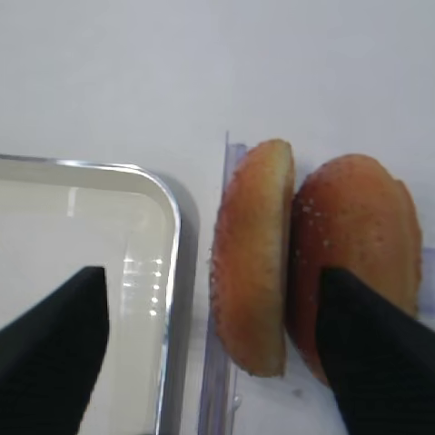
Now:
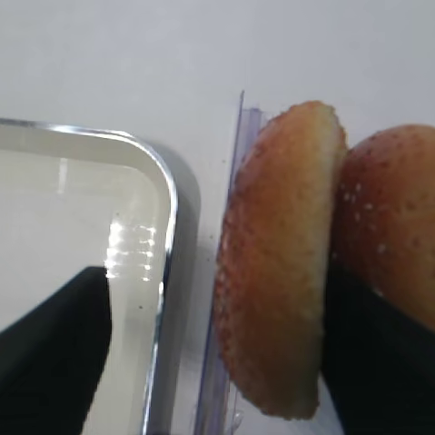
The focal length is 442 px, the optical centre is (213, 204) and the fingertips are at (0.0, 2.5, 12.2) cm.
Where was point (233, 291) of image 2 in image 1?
[220, 278]
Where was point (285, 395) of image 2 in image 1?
[260, 351]
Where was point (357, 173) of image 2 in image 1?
[310, 191]
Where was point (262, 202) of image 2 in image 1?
[237, 212]
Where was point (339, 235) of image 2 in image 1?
[298, 236]
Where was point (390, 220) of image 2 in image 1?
[331, 222]
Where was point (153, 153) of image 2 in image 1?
[159, 181]
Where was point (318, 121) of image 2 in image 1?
[276, 153]
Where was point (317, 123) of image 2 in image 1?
[275, 155]
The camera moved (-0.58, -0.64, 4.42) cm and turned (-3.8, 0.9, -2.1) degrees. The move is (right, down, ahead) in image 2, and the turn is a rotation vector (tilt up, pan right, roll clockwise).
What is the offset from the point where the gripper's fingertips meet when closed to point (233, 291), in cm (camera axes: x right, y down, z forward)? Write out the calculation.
In image 1: (220, 278)
Lens distortion: small
Corrected for the turn = (220, 278) rotated by (3.8, -0.9, 2.1) degrees = (211, 248)
Shift in y = 248 - 291 = -43 px
Pixels from centre = 248 - 204 = 44 px
Depth = (focal length · move down - pixels from centre · move ahead) / shift = (442 · (-0.64) - 44 · 4.42) / (-43) = (-282.88 - 194.48) / (-43) = -477.36 / (-43) = 11.1 cm
Right of the camera = (x - centre x) · depth / focal length = (233 - 213) · 11.1 / 442 = 0.5 cm
Down from the camera = (y - centre y) · depth / focal length = (291 - 204) · 11.1 / 442 = 2.2 cm
From the fingertips = (right, down, depth) - fingertips = (0.5, 2.2, 11.1) - (0.0, 2.5, 12.2) = (0.5, -0.3, -1.1) cm
Would closing now pinch that exact spot? yes
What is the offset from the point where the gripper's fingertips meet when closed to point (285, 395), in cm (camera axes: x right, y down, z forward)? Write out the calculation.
In image 1: (260, 351)
Lens distortion: small
Corrected for the turn = (260, 351) rotated by (3.8, -0.9, 2.1) degrees = (247, 320)
Shift in y = 320 - 395 = -75 px
Pixels from centre = 320 - 204 = 116 px
Depth = (focal length · move down - pixels from centre · move ahead) / shift = (442 · (-0.64) - 116 · 4.42) / (-75) = (-282.88 - 512.72) / (-75) = -795.6 / (-75) = 10.6 cm
Right of the camera = (x - centre x) · depth / focal length = (285 - 213) · 10.6 / 442 = 1.7 cm
Down from the camera = (y - centre y) · depth / focal length = (395 - 204) · 10.6 / 442 = 4.6 cm
From the fingertips = (right, down, depth) - fingertips = (1.7, 4.6, 10.6) - (0.0, 2.5, 12.2) = (1.7, 2.1, -1.6) cm
Would closing now pinch that exact spot? maybe
